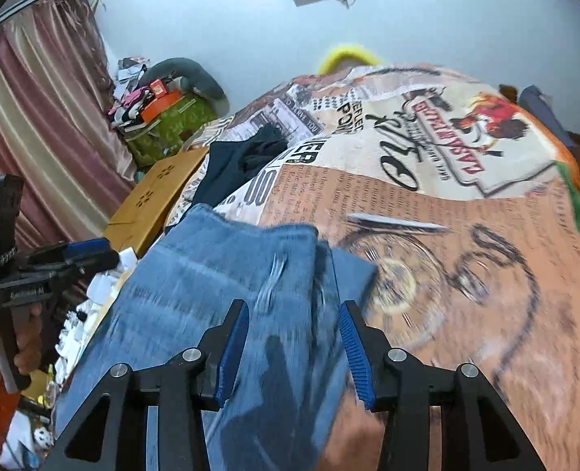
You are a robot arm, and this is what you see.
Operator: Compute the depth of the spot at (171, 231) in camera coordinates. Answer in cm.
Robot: Around 22.9 cm.
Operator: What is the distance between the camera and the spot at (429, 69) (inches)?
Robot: I'd say 18.9 in.
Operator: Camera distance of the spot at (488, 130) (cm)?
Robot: It's about 30.6 cm away.
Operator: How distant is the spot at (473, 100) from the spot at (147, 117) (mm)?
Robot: Just about 1629 mm.
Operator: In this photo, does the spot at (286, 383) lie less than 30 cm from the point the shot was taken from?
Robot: Yes
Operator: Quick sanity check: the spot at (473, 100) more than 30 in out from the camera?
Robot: No
